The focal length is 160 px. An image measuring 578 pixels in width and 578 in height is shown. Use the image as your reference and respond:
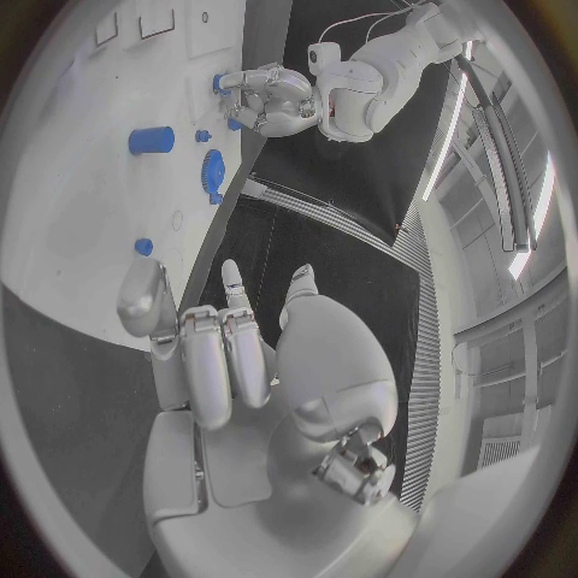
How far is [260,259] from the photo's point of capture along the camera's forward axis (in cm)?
82.1

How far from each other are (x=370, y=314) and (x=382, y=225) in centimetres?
61.1

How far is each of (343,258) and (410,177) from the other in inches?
29.31

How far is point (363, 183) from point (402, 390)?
3.631 feet

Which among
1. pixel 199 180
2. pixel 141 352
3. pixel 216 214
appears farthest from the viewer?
pixel 216 214

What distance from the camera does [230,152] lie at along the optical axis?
0.30m

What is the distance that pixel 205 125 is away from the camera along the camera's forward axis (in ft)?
0.59

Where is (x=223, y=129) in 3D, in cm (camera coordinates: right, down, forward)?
(-11.0, -23.5, 23.5)

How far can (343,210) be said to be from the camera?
1.05m

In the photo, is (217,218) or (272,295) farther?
(272,295)

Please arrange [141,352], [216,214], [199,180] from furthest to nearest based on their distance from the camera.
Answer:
[216,214] → [199,180] → [141,352]

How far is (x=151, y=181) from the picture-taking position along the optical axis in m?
0.12

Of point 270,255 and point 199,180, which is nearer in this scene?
point 199,180

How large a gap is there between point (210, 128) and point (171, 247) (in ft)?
0.53

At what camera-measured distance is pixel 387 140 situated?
75.1cm

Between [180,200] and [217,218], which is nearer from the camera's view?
[180,200]

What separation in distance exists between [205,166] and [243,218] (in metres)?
0.66

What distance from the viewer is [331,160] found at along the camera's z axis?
2.930ft

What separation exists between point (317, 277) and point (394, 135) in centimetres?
92.3

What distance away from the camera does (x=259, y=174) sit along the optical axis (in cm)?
97.9

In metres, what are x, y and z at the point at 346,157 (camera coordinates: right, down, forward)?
(0.404, -0.672, 0.867)

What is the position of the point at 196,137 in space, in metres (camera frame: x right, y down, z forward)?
(-0.120, -0.169, 0.172)

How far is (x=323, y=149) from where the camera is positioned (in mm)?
863
